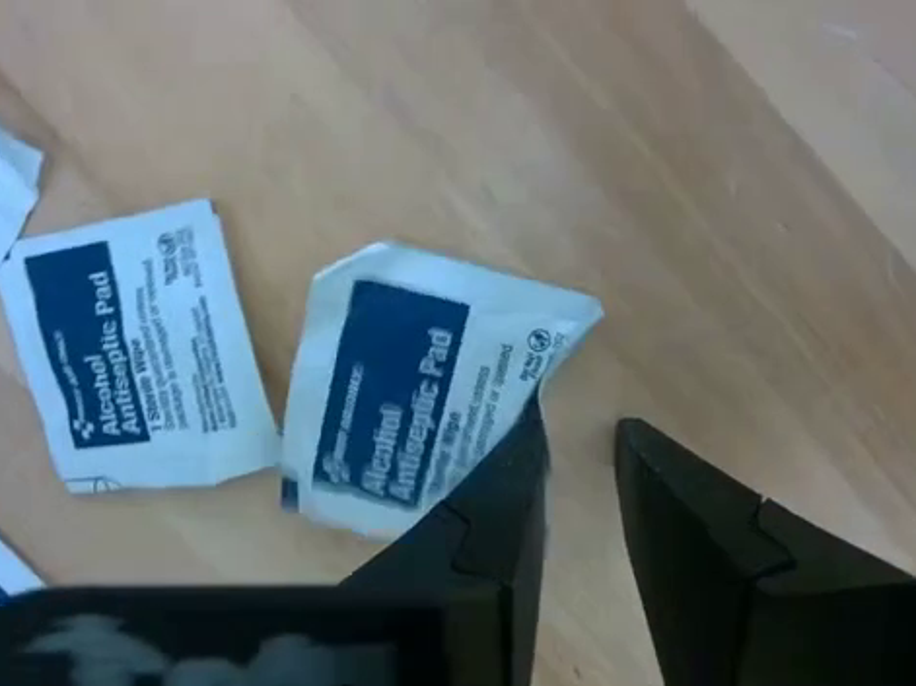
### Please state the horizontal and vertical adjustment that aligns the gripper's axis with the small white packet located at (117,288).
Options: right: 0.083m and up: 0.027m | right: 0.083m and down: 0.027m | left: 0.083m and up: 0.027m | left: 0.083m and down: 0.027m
left: 0.083m and up: 0.027m

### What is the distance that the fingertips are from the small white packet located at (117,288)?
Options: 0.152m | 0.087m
0.087m

